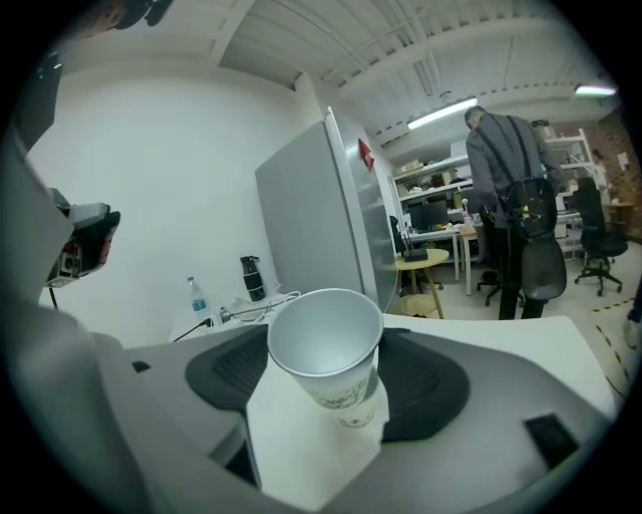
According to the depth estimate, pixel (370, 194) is 63.0 cm from the camera.
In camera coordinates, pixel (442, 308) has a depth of 135.9 cm.
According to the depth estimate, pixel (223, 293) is 71.8 cm from the camera.
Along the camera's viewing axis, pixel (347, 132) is 53.7 cm out.
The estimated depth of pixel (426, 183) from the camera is 265.4 cm.
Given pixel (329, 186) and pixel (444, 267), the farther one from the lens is pixel (444, 267).
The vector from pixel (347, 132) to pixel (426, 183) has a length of 314.6 cm.
